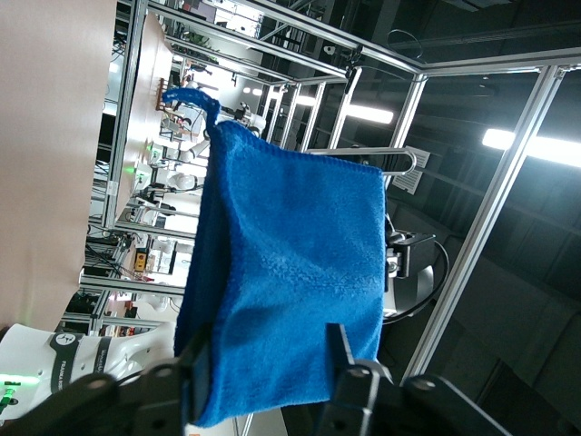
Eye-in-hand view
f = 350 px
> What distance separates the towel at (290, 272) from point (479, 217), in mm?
Around 1006 mm.
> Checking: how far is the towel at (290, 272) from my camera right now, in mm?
Around 150 mm.
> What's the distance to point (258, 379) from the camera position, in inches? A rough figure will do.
Around 6 in.
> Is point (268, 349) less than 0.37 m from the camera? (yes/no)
Yes.
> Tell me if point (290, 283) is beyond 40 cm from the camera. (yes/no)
No.
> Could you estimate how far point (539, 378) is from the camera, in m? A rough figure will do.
Around 2.03 m.
